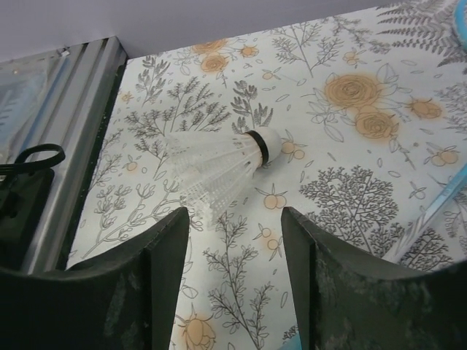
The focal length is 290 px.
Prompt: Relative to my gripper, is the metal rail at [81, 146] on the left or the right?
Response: Left.

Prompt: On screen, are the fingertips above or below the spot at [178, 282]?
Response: Above.

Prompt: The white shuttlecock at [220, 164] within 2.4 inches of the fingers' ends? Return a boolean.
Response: True

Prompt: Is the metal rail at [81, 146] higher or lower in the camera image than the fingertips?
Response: Higher.

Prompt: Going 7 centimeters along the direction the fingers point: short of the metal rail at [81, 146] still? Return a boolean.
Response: True

